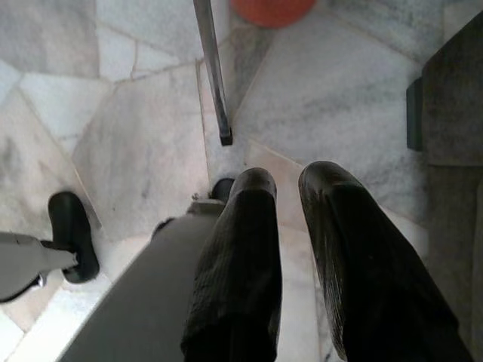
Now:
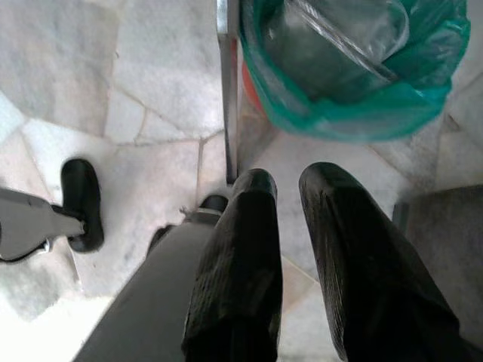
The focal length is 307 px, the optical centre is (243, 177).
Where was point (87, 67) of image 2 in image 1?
[71, 10]
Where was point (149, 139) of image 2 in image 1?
[145, 70]
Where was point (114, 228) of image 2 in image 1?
[126, 168]
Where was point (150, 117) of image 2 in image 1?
[142, 48]
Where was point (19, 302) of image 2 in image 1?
hidden
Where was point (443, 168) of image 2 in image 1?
hidden
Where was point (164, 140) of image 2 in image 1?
[160, 69]
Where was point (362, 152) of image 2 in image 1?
[363, 42]
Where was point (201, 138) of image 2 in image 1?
[196, 60]
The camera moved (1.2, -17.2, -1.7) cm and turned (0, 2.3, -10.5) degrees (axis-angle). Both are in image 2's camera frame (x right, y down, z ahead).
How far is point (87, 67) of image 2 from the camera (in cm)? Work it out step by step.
Same point in image 1: (71, 10)
Lens distortion: small
Without the rotation = (71, 10) rotated by (0, -2.3, 10.5) degrees = (89, -24)
Disparity in y = -24 - 67 = -91 px
Pixels from centre = -24 - 177 = -201 px
Depth = (focal length * move down - pixels from centre * move ahead) / disparity = (307 * (-17.2) - (-201) * (-1.7)) / (-91) = (-5280.4 - 341.7) / (-91) = -5622.1 / (-91) = 61.8 cm
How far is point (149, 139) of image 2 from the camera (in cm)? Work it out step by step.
Same point in image 1: (145, 70)
Lens distortion: small
Without the rotation = (145, 70) rotated by (0, -2.3, 10.5) degrees = (153, 51)
Disparity in y = 51 - 139 = -88 px
Pixels from centre = 51 - 177 = -126 px
Depth = (focal length * move down - pixels from centre * move ahead) / disparity = (307 * (-17.2) - (-126) * (-1.7)) / (-88) = (-5280.4 - 214.2) / (-88) = -5494.6 / (-88) = 62.4 cm
